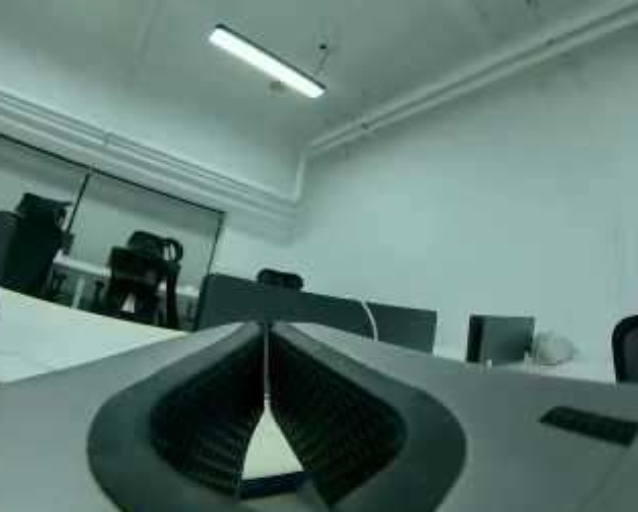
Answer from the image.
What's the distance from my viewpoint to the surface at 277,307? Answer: 0.74 m
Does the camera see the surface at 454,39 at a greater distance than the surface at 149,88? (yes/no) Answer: no
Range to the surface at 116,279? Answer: 2.55 m
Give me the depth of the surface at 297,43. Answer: 2.85 m
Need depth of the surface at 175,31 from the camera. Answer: 2.58 m
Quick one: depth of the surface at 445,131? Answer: 3.01 m
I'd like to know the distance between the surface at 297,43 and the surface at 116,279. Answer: 3.13 m
